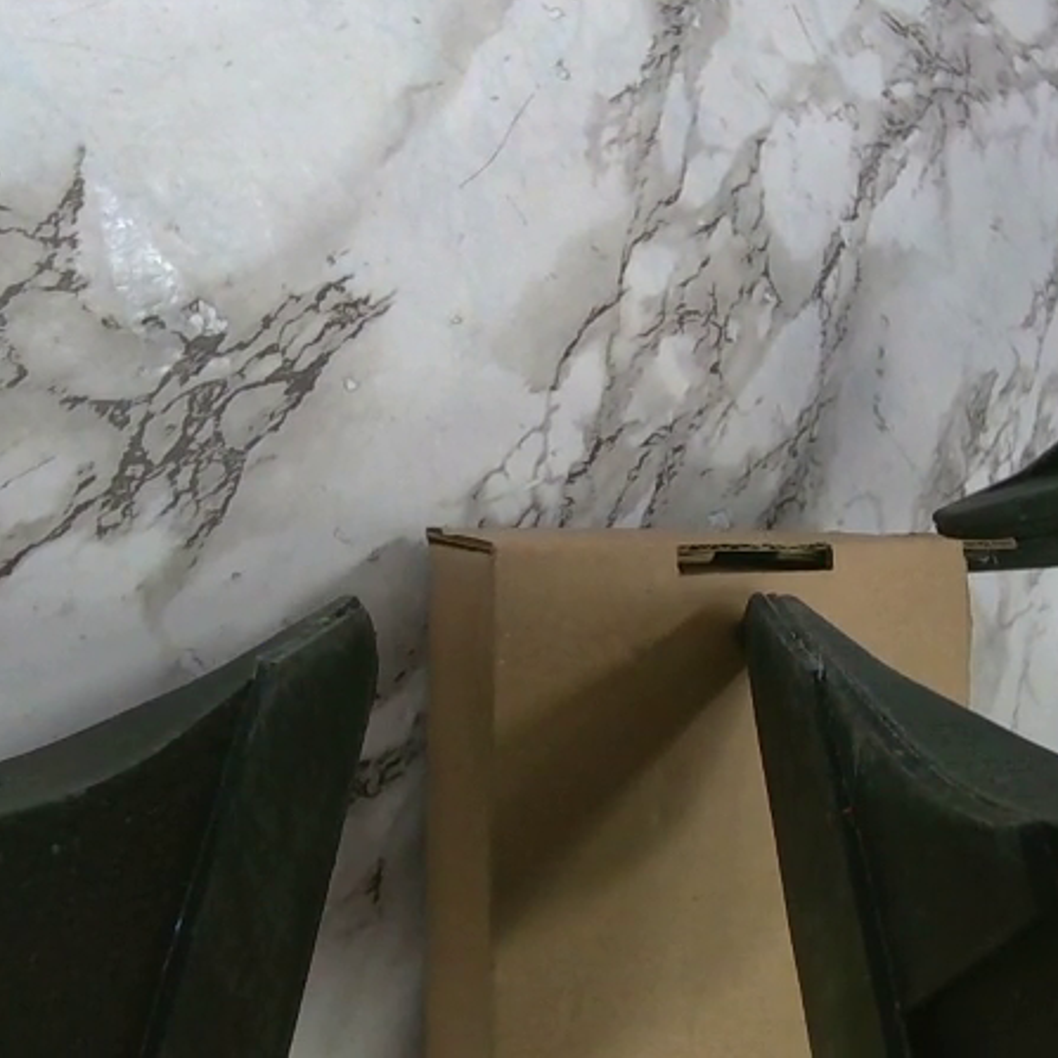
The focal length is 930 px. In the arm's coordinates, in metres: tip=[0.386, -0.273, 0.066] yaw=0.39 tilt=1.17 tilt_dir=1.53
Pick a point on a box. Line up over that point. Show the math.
Box: pixel (604, 879)
Spot straight below the gripper: (560, 617)
Error right in the image ~ -0.001 m
Error up in the image ~ -0.039 m
Image right, in the arm's axes = (cos(yaw), sin(yaw)) = (cos(0.39), sin(0.39)) = (0.925, 0.380)
Image up, in the arm's axes = (-sin(yaw), cos(yaw)) = (-0.380, 0.925)
Move = error right * image right + error up * image up = -0.001 * (0.925, 0.380) + (-0.039) * (-0.380, 0.925) = (0.014, -0.036) m
New position = tip + move = (0.386, -0.273) + (0.014, -0.036) = (0.400, -0.309) m
Length of the move = sqrt(0.014**2 + (-0.036)**2) = 0.039 m
Lined up already (within 0.02 m)? 0.039 >= 0.02, so no
